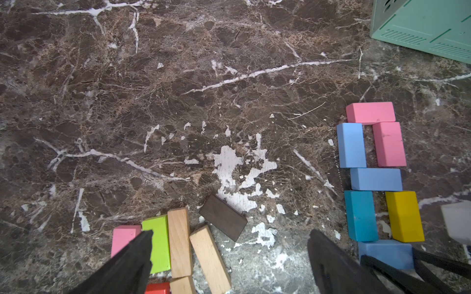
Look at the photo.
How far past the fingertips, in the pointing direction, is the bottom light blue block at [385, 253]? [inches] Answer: about 2.7 inches
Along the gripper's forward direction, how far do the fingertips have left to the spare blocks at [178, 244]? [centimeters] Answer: about 7.1 centimeters
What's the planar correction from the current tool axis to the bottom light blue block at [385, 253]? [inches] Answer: right: 7.9 inches / down: 4.9 inches
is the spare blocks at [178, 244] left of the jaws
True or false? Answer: true
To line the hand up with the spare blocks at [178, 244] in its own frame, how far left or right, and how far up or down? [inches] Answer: left: 2.6 inches / down: 4.3 inches
